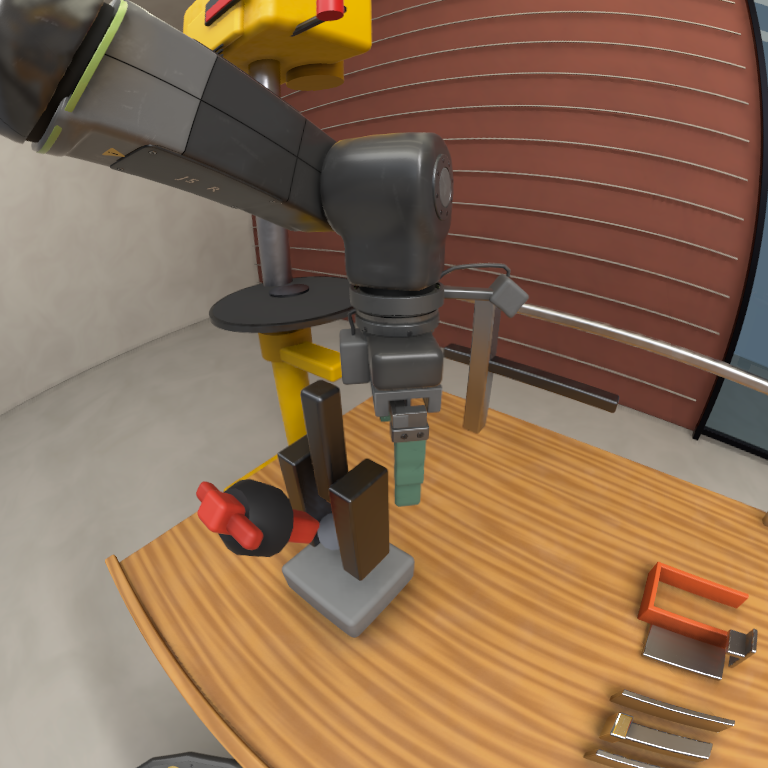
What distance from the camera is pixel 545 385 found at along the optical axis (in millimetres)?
449

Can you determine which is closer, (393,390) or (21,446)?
(393,390)

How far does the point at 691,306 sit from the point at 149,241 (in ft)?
14.06

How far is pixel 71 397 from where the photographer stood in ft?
7.44

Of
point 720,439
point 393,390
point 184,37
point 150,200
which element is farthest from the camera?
point 150,200

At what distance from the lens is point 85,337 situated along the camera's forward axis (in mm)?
2594

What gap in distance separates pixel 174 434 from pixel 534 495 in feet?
6.56

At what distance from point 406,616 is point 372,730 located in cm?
15.1

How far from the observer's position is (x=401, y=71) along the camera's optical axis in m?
1.94

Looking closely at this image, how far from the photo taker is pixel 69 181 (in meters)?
1.97

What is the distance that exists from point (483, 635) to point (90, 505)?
1.91 m

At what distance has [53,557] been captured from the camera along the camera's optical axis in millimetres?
1054

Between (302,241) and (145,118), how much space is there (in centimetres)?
350.6

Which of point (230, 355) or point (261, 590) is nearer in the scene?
point (261, 590)

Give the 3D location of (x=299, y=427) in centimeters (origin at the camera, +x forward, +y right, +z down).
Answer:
(124.3, -29.3, 15.1)

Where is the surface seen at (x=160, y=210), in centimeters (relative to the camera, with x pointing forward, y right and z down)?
(280.0, -214.8, -166.8)

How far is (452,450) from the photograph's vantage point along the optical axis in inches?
25.84

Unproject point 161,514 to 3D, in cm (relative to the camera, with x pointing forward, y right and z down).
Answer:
(137.9, -100.7, 59.1)

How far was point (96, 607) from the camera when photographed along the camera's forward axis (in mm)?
917

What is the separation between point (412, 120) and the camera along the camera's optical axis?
2099 millimetres

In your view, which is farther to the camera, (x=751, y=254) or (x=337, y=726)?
(x=751, y=254)

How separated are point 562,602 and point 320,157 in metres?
0.54

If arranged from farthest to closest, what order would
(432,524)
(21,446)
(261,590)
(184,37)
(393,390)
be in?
(21,446) → (432,524) → (261,590) → (393,390) → (184,37)
